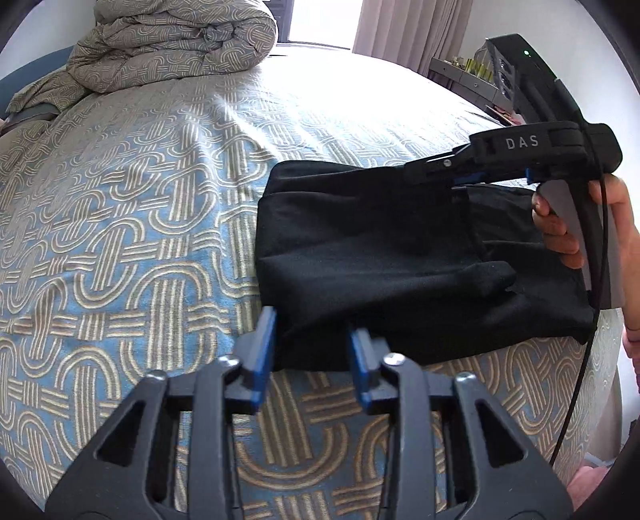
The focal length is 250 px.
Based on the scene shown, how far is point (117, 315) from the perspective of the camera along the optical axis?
0.124m

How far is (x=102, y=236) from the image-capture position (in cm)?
15.9

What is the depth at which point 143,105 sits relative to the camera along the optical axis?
33.3cm

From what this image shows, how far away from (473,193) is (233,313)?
25.0 centimetres

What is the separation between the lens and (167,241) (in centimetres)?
16.5

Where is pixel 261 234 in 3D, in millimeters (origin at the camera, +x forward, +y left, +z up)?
(156, 30, 14)

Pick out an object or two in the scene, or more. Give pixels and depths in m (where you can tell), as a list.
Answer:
- patterned bedspread (120, 240): 0.159 m
- rolled duvet (172, 44)
- curtain (404, 28)
- low shelf (462, 75): 1.697 m
- black cable (600, 285)
- black pants (380, 248): 0.152 m

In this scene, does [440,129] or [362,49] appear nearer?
[440,129]

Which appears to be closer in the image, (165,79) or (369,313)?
(369,313)

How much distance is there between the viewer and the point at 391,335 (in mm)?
115

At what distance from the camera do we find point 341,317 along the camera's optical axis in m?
0.106

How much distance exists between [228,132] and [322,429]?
309 millimetres

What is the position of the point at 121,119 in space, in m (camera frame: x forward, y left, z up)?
(0.296, 0.338, 0.246)

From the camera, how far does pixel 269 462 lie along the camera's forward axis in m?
0.091

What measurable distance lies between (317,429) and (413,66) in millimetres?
3438

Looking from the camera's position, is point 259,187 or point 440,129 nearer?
point 259,187

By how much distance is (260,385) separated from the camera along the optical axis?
0.238 feet

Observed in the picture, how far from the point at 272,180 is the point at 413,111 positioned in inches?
16.83
